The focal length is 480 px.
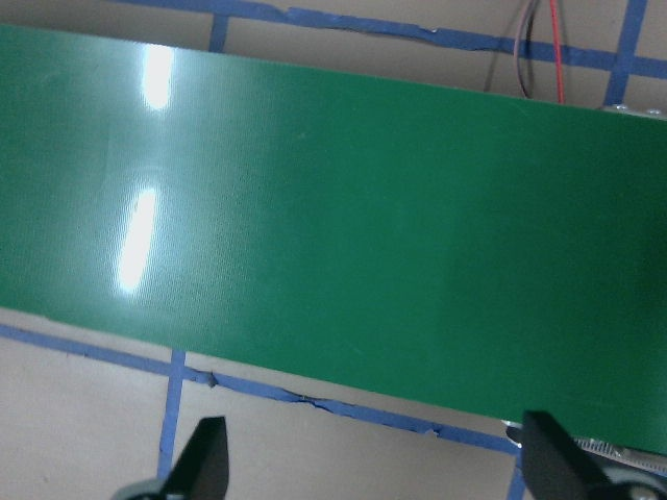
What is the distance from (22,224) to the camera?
0.867 ft

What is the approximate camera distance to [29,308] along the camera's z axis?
26.8 centimetres

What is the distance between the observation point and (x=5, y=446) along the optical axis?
0.372 metres

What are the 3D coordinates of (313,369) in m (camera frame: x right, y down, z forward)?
(-0.013, 0.062, 0.247)

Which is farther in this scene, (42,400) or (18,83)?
(42,400)

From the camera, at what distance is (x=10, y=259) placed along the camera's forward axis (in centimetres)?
26.7

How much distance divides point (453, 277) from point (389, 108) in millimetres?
88

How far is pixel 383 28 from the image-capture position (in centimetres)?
29.4

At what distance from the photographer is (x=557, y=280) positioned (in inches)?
9.08

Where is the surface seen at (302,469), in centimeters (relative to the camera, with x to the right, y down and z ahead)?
(-2.5, 15.5, 33.9)

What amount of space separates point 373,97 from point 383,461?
0.787ft

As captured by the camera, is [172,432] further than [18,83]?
Yes

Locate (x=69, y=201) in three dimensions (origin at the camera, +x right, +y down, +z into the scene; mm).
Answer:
(-145, -26, 259)

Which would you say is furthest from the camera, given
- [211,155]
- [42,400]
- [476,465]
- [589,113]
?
[42,400]

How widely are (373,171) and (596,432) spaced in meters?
0.167

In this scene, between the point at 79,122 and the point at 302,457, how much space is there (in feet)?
0.836

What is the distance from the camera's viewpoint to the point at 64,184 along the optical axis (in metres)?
0.259

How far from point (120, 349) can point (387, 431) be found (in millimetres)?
198

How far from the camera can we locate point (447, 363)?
0.787ft

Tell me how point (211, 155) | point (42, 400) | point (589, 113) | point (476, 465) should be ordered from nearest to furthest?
point (589, 113) → point (211, 155) → point (476, 465) → point (42, 400)

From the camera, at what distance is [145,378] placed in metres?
0.347

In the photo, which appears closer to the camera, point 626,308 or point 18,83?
point 626,308

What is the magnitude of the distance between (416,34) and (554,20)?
80 millimetres
